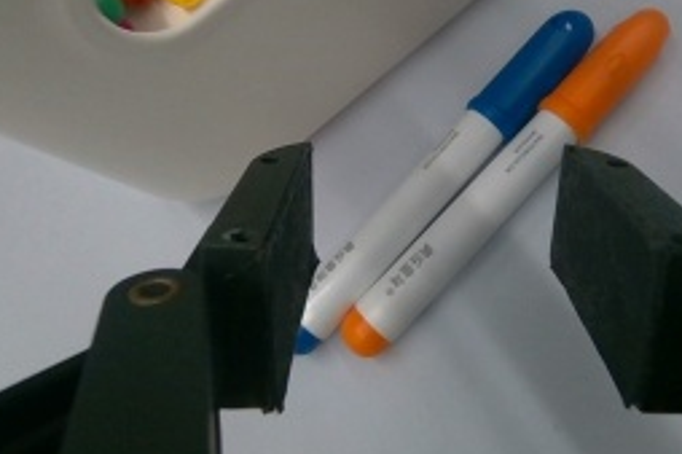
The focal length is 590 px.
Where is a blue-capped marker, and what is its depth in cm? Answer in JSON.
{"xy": [503, 108], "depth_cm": 17.6}
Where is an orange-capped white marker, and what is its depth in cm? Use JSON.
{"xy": [613, 68], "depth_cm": 17.3}
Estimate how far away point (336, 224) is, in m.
0.191
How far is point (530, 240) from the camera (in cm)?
17.4
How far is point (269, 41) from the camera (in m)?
0.143
